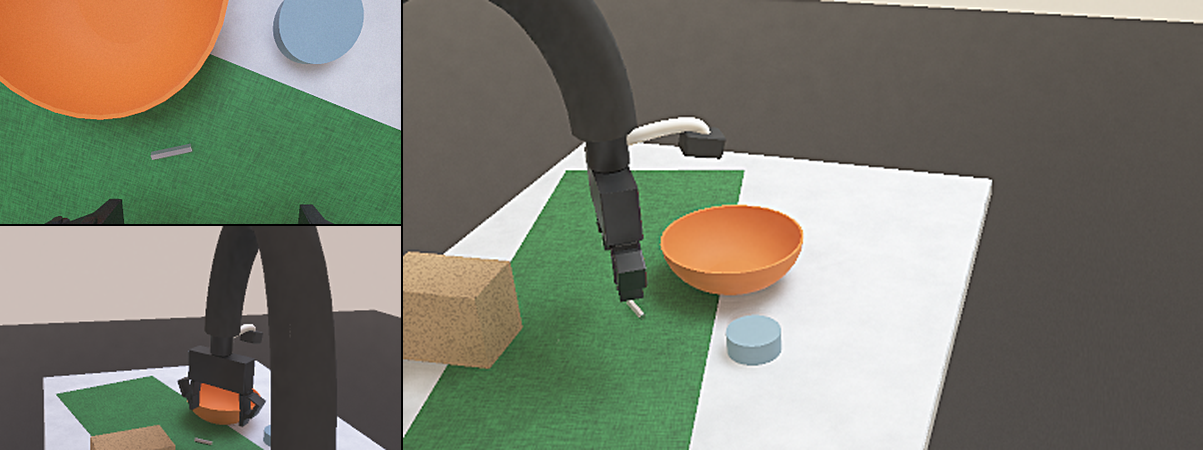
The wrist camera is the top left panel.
end effector lateral offset to the cylinder at pixel (319, 21):
right 73 mm
in-plane offset from the gripper axis to the bowl at pixel (87, 1):
left 99 mm; up 137 mm
fingertip-to-driver bit at pixel (171, 152) displacement:
left 39 mm; up 15 mm; forward 71 mm
the bowl at pixel (87, 1) ahead of fingertips along the approach axis:
74 mm
gripper advance to level with the cylinder at pixel (319, 21):
56 mm
vertical TCP jog to the cylinder at pixel (319, 21) in wrist frame:
up 119 mm
